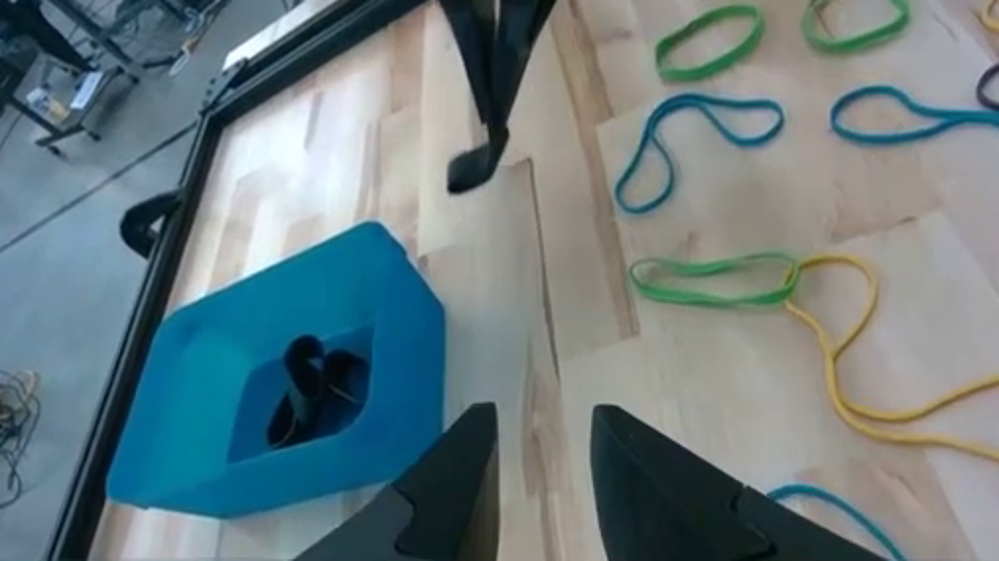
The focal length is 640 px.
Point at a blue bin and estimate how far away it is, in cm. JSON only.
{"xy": [345, 294], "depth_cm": 38.4}
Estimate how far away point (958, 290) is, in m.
0.237
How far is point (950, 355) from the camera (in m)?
0.228
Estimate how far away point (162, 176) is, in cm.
304.1
